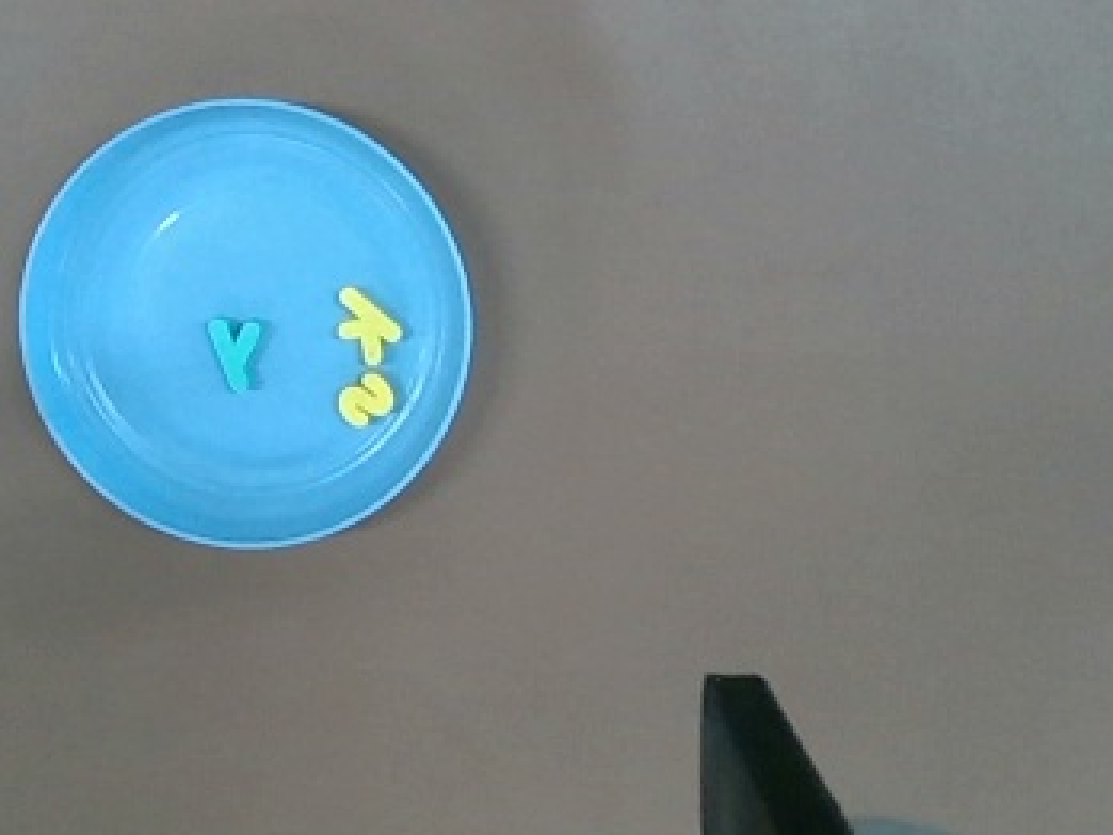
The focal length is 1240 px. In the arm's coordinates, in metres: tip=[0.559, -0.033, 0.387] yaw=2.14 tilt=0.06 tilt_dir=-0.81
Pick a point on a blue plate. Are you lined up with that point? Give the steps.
Blue plate: pixel (199, 347)
Where the gripper would land: (445, 291)
Offset right in the image ≈ -0.111 m
Offset up in the image ≈ -0.025 m
Image right, in the arm's axes = (cos(yaw), sin(yaw)) = (cos(2.14), sin(2.14)) = (-0.539, 0.842)
Image up, in the arm's axes = (-sin(yaw), cos(yaw)) = (-0.842, -0.539)
Move = offset right × image right + offset up × image up = -0.111 × (-0.539, 0.842) + (-0.025) × (-0.842, -0.539) = (0.081, -0.080) m
Target = tip + move = (0.559, -0.033) + (0.081, -0.080) = (0.640, -0.113) m
Length of the move = √(0.081² + (-0.080)²) = 0.114 m
Lined up (within 0.02 m)? 0.114 ≥ 0.02, so no
